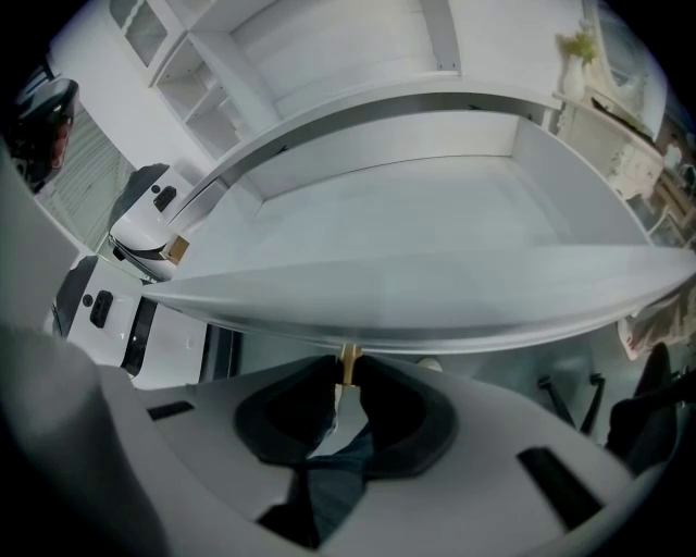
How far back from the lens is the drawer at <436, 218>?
That's 16.5 cm.

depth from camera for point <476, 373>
Approximately 53.3 cm.

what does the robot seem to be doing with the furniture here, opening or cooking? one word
opening

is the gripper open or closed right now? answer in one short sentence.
it's closed around the gold-coloured handle.

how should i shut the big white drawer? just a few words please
push its front inward gently

